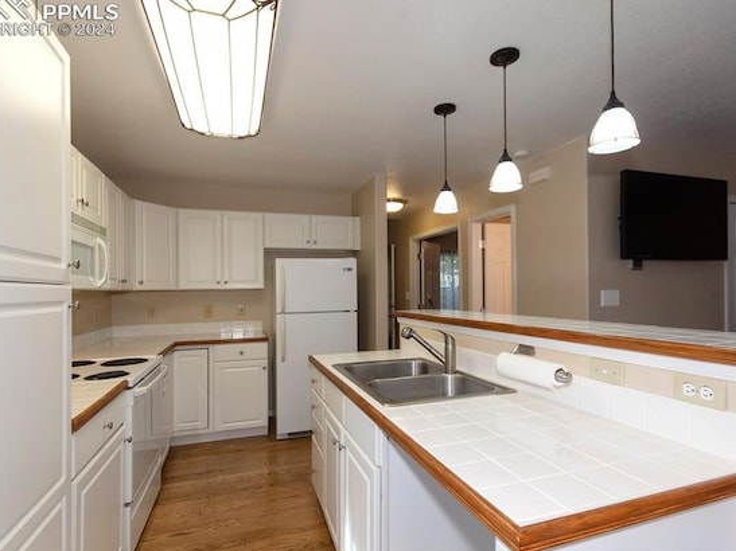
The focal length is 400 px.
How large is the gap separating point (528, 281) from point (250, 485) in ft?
8.58

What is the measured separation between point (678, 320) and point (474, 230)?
1932 millimetres

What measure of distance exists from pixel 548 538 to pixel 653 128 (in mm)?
2967

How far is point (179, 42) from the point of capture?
54.6 inches

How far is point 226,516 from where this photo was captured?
2.32 metres

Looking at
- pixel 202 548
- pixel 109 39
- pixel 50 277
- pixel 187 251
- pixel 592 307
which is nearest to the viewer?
pixel 50 277

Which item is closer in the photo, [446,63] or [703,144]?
[446,63]

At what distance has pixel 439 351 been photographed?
85.7 inches

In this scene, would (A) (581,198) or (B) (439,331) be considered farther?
(A) (581,198)

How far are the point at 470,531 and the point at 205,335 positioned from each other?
299 centimetres

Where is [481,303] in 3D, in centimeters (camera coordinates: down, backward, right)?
(29, -424, 122)

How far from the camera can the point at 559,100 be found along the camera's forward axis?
2.22 meters

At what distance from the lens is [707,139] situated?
2888mm

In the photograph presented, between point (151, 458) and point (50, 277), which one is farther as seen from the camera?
point (151, 458)

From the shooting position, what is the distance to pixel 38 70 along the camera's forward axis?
3.61 ft

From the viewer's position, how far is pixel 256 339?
3557 millimetres

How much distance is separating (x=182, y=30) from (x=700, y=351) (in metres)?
1.75

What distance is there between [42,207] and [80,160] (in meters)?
1.32

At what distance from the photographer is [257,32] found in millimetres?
1343

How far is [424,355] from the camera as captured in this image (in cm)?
231

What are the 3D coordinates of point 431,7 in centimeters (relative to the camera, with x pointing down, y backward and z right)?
(-100, -148, 24)

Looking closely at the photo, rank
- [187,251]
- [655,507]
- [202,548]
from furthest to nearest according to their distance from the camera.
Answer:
[187,251], [202,548], [655,507]

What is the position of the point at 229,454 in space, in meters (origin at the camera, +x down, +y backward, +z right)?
(1.42, -3.20, -1.09)
